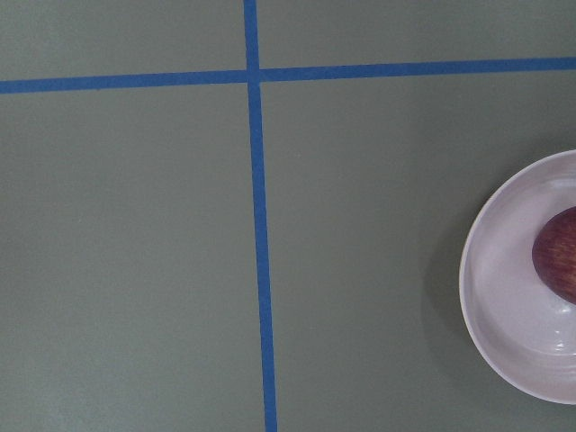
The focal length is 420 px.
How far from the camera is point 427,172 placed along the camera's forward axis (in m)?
0.337

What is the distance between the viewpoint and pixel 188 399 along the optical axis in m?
0.348

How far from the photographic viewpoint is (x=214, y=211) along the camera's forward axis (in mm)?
337

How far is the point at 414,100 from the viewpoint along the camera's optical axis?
33.3 cm

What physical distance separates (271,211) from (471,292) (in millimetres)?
173

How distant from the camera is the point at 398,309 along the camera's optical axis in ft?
1.129

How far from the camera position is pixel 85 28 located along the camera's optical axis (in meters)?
0.325

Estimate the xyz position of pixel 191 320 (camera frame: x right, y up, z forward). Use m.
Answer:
(-0.079, -0.085, 0.343)

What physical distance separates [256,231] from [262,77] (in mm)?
122

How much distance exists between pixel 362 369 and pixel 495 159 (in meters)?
0.203

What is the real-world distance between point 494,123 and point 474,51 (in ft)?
0.194

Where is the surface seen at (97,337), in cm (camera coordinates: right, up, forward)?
(-15.6, -9.9, 34.3)

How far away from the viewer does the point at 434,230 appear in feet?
1.115

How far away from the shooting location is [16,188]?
1.093ft

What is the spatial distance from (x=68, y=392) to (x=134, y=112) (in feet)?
0.778

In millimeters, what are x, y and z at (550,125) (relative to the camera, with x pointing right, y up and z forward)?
(211, 74, 335)

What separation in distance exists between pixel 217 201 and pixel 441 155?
18.4cm

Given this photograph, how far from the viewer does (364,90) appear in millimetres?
332
